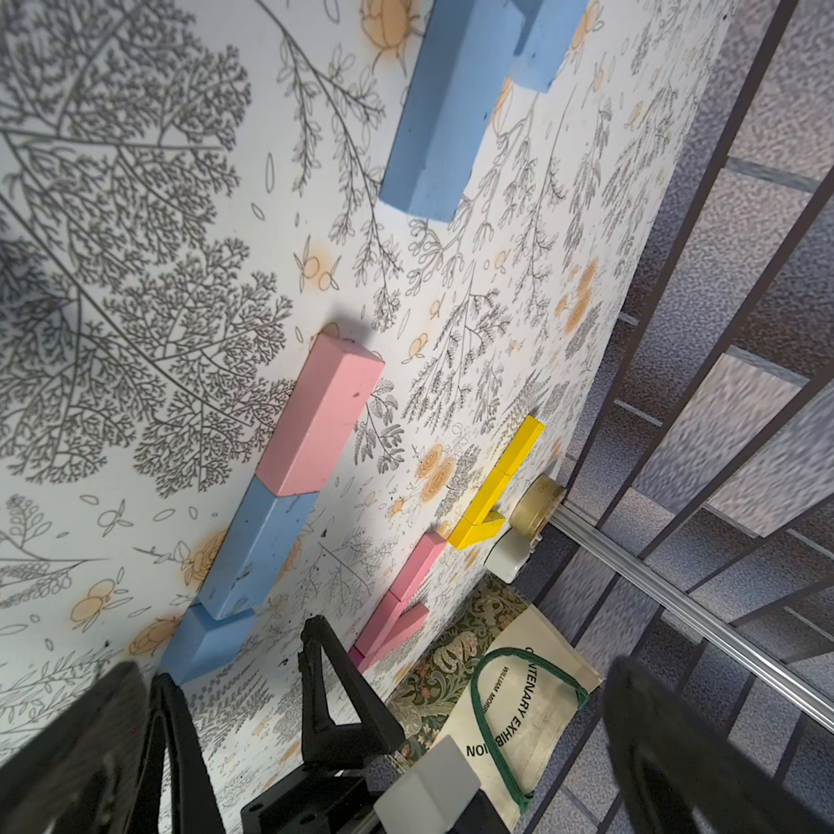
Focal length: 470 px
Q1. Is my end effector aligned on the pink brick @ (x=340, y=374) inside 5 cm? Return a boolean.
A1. True

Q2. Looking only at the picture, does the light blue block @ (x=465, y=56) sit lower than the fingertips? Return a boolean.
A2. False.

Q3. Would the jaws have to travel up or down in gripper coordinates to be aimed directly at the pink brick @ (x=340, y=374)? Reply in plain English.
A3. You'd move up.

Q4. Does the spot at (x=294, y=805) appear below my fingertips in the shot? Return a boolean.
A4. True.

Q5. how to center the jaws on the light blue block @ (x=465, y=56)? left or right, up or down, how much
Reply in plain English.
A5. It needs 2.9 cm right and 11.3 cm up.

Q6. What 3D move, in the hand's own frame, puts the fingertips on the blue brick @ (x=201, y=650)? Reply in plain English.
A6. Move 7.0 cm left, 8.3 cm down and 7.1 cm forward.

